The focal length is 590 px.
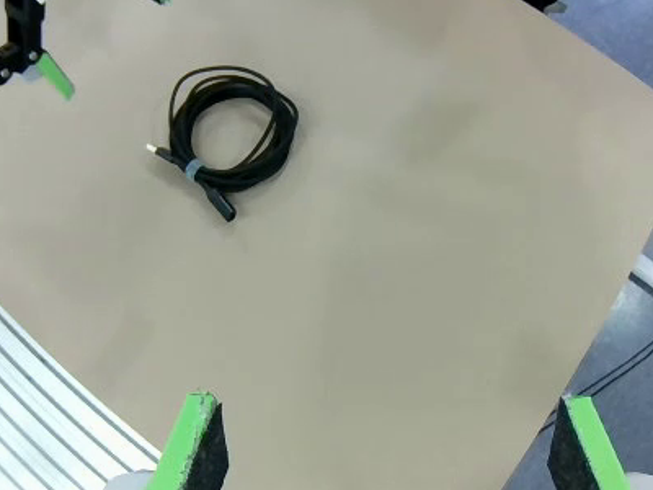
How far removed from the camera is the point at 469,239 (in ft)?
1.77

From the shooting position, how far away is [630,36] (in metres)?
1.60

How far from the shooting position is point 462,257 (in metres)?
0.54

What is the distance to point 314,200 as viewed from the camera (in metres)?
0.55

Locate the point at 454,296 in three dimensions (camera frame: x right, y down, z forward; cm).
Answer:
(11.5, 4.6, 52.6)

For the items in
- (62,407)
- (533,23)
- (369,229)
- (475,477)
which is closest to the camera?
(475,477)

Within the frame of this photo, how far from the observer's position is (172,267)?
0.54m

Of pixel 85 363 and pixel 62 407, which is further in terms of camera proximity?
pixel 62 407

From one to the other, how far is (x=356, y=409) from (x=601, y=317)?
9.70 inches

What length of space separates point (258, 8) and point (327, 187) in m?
0.22

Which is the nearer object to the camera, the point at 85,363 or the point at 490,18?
the point at 85,363

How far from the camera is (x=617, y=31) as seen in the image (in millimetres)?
1607

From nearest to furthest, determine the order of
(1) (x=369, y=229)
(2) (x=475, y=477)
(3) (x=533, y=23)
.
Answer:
(2) (x=475, y=477) → (1) (x=369, y=229) → (3) (x=533, y=23)

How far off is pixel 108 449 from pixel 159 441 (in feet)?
0.57

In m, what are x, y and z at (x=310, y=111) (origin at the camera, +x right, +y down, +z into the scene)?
(-0.016, -0.131, 0.574)

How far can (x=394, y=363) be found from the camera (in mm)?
512

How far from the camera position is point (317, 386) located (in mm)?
509

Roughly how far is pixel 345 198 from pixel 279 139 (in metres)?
0.08

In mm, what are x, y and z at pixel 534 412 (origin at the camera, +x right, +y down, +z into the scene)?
(186, 151, 498)

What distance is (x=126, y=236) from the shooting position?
0.55m

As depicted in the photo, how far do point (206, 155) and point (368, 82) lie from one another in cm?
17.6

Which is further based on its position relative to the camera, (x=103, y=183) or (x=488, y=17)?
(x=488, y=17)

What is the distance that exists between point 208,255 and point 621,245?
39.8 centimetres
